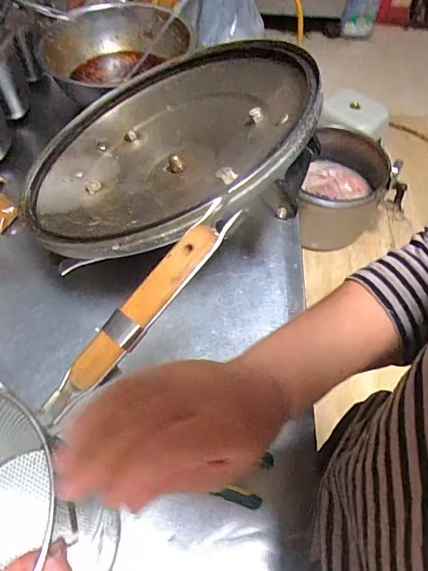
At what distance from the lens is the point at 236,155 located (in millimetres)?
497

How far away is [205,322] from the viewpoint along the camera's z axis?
1.770 feet

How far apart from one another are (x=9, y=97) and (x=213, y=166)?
420 mm

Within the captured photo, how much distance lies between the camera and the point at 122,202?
0.53 m

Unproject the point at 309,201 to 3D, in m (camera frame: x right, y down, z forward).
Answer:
(0.306, -0.268, 1.356)

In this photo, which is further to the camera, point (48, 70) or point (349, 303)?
point (48, 70)

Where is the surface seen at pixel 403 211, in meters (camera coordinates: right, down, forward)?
(0.778, -0.304, 1.736)

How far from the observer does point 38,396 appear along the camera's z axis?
0.51 m

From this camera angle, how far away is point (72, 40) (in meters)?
0.76

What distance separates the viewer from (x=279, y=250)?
0.60 metres

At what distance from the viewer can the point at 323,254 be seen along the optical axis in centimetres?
150.2

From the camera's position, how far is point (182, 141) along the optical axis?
22.92 inches

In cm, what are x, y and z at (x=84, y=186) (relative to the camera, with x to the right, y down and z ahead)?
(-16.9, -13.0, 55.9)

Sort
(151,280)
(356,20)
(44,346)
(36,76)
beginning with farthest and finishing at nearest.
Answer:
(356,20), (36,76), (44,346), (151,280)

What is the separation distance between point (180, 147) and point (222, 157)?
0.298ft

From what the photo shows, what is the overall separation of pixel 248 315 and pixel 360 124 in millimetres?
1391

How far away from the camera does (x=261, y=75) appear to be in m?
0.55

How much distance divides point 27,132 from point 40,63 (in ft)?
0.39

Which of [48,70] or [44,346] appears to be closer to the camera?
[44,346]

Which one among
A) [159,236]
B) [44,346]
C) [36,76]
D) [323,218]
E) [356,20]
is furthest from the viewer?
[356,20]

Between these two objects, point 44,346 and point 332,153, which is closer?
point 44,346

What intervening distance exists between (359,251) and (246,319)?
1095mm

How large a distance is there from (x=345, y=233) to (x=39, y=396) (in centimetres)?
135.1
